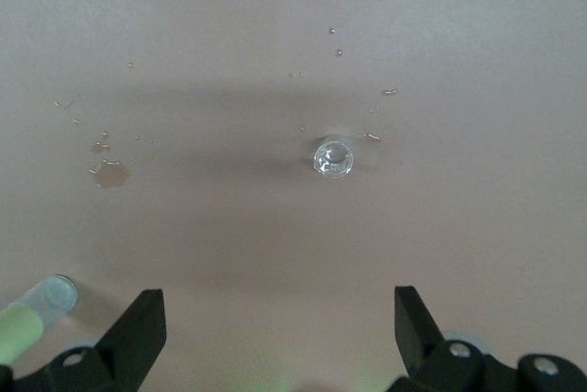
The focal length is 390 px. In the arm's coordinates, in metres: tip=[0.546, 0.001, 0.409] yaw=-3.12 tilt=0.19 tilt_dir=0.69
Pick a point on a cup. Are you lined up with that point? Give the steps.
Cup: pixel (334, 157)
Spot straight below the gripper: (339, 125)
Error right in the picture: about -0.007 m
Error up in the picture: about -0.048 m
Picture right, in the arm's axes = (cos(yaw), sin(yaw)) = (cos(-3.12), sin(-3.12)) = (-1.000, -0.022)
Picture up, in the arm's axes = (-sin(yaw), cos(yaw)) = (0.022, -1.000)
Move = error right * picture right + error up * picture up = -0.007 * (-1.000, -0.022) + (-0.048) * (0.022, -1.000) = (0.006, 0.048) m
New position = tip + move = (0.546, 0.001) + (0.006, 0.048) = (0.552, 0.049) m
Distance to move = sqrt(0.006^2 + 0.048^2) = 0.048 m
Lined up (within 0.02 m)? 0.048 >= 0.02, so no
